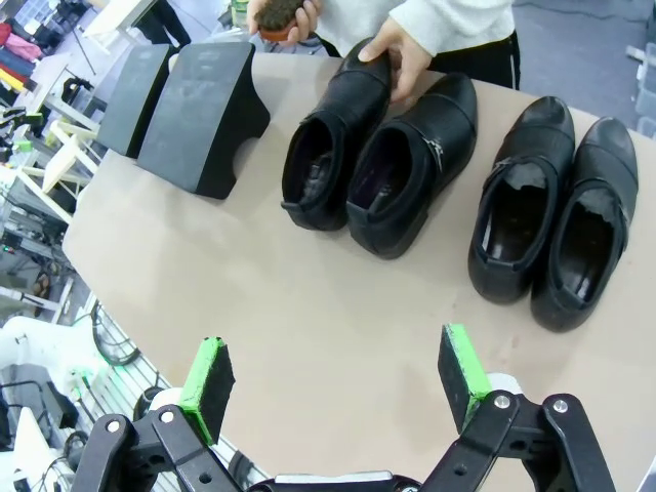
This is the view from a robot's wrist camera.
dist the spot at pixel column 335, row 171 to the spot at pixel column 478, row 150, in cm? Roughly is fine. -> The vector from the spot at pixel column 335, row 171 to the spot at pixel column 478, row 150 has a length of 19 cm.
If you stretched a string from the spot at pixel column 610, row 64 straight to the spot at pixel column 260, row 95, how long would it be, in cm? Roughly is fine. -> Straight-line distance, the spot at pixel column 610, row 64 to the spot at pixel column 260, row 95: 157 cm.
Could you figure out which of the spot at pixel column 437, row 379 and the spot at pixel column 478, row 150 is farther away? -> From the camera's viewpoint, the farther of the spot at pixel column 437, row 379 and the spot at pixel column 478, row 150 is the spot at pixel column 478, row 150.
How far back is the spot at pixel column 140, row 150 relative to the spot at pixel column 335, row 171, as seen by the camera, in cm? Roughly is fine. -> In this image, the spot at pixel column 140, row 150 is behind the spot at pixel column 335, row 171 by roughly 22 cm.
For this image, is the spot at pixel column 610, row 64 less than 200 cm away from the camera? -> yes
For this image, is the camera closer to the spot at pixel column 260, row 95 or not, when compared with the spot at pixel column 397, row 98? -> no
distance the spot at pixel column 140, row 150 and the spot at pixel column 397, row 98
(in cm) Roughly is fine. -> The actual distance between the spot at pixel column 140, row 150 and the spot at pixel column 397, row 98 is close to 47 cm.
